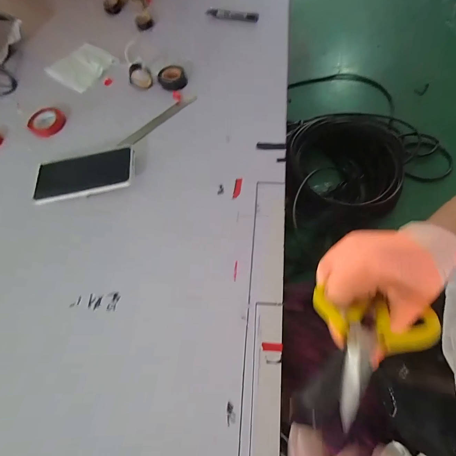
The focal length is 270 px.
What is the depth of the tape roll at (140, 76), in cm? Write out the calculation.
Edges: (141, 63), (141, 89)
Physical span across the view ≈ 5.1 cm
Span in pixels = 89 - 63 = 26 px
Distance = focal length × physical span / span in pixels = 270 × 5.1 / 26 = 53.0 cm
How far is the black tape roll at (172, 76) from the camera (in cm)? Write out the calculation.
Edges: (157, 78), (187, 78)
Physical span across the view ≈ 5.9 cm
Span in pixels = 187 - 157 = 30 px
Distance = focal length × physical span / span in pixels = 270 × 5.9 / 30 = 53.1 cm
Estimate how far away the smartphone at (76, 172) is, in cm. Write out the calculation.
Edges: (34, 187), (133, 167)
Physical span across the view ≈ 16.3 cm
Span in pixels = √((133 - 34)² + (187 - 167)²) = 101 px
Distance = focal length × physical span / span in pixels = 270 × 16.3 / 101 = 43.6 cm
